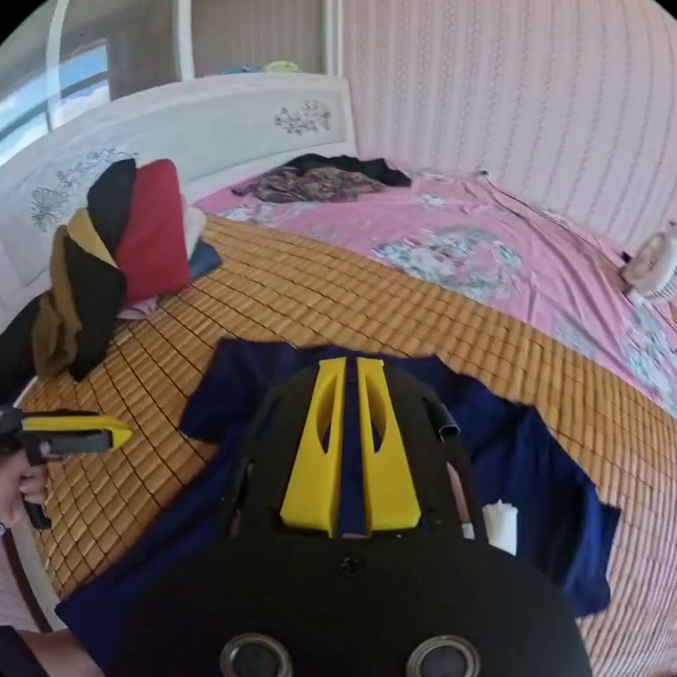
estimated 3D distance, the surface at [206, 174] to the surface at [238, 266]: 25.7in
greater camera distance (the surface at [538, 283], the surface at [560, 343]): the surface at [538, 283]
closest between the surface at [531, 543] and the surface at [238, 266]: the surface at [531, 543]
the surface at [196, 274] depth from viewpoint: 18.8in
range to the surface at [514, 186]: 39.6in
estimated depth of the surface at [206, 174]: 32.9in
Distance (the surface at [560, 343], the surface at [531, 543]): 13.0in
